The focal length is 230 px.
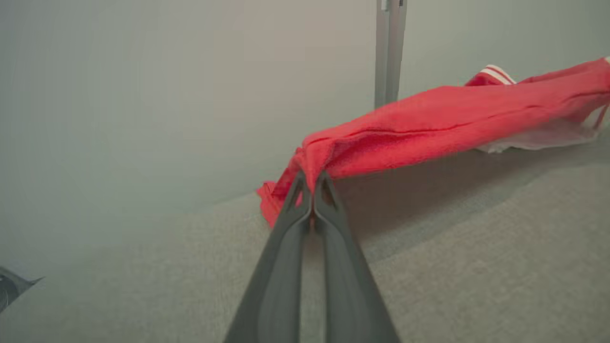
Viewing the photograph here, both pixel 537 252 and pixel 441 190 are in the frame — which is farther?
pixel 441 190

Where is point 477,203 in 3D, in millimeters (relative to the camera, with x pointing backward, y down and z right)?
(-157, 26, 118)

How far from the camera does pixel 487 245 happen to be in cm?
13.3

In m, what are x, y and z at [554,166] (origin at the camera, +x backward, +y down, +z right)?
(-0.170, 0.001, 0.193)

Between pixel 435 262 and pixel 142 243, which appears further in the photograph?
pixel 142 243

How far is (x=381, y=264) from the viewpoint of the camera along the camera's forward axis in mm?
135

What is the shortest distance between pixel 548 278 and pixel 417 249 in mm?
67

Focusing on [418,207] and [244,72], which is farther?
[244,72]

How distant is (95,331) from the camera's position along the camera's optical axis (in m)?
0.128

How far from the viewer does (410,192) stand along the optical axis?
171 millimetres

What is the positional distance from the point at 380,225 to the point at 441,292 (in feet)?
0.159

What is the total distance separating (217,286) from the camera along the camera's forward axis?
13.9 centimetres

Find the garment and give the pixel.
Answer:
(452, 115)

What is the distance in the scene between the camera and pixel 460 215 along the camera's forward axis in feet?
0.491

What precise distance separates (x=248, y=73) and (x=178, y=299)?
312 mm

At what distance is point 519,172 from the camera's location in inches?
6.76

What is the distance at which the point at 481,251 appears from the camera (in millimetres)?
131

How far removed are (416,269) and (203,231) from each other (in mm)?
144
